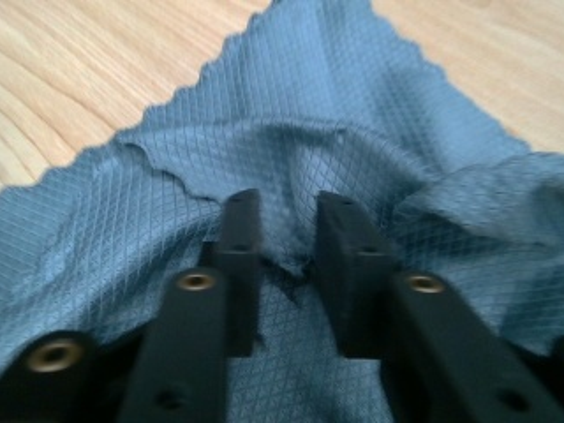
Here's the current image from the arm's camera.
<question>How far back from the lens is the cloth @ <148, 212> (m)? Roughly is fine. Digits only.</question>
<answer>0.11</answer>
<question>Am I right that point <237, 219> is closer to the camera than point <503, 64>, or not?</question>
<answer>yes</answer>
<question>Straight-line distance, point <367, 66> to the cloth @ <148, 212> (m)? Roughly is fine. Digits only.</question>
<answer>0.10</answer>
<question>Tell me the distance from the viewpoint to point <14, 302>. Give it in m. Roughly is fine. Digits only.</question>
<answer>0.09</answer>
